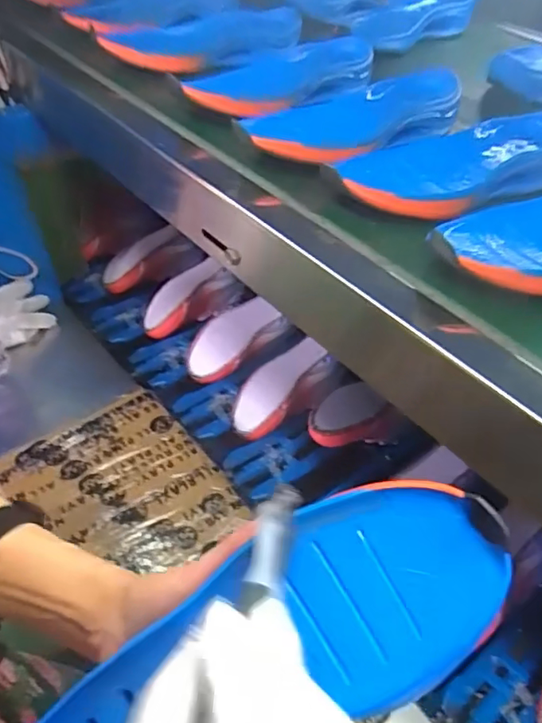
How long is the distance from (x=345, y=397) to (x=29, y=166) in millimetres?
606

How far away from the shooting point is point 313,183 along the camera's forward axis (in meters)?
0.527

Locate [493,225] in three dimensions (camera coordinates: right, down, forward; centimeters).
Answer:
(17.6, -10.6, 43.7)

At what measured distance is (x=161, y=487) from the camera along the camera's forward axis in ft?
2.369

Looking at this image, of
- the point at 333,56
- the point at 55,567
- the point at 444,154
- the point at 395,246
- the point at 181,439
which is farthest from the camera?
the point at 181,439

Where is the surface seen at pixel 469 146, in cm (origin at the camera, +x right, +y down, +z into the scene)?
(18.9, -20.2, 53.4)

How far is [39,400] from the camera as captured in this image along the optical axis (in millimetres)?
913

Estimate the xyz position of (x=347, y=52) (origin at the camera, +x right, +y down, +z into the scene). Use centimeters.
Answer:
(9.2, -35.9, 68.3)

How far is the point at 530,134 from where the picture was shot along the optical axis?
1.815ft

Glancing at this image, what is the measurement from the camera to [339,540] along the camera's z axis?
0.868ft

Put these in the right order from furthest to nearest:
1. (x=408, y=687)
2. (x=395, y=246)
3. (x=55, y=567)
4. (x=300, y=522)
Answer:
(x=395, y=246)
(x=55, y=567)
(x=300, y=522)
(x=408, y=687)

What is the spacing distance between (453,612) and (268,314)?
69.5 centimetres

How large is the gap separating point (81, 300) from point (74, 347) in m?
0.148

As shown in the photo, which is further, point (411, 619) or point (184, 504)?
point (184, 504)

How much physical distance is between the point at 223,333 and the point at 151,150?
0.370m

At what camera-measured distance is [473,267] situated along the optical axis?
0.380 m

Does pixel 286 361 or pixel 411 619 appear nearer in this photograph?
pixel 411 619

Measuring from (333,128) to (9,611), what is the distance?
50.5 centimetres

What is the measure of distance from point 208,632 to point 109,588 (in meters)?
0.144

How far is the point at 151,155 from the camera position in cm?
58.3

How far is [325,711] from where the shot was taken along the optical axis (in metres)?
0.193

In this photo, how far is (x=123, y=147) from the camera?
640 mm

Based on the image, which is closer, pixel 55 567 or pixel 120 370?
pixel 55 567
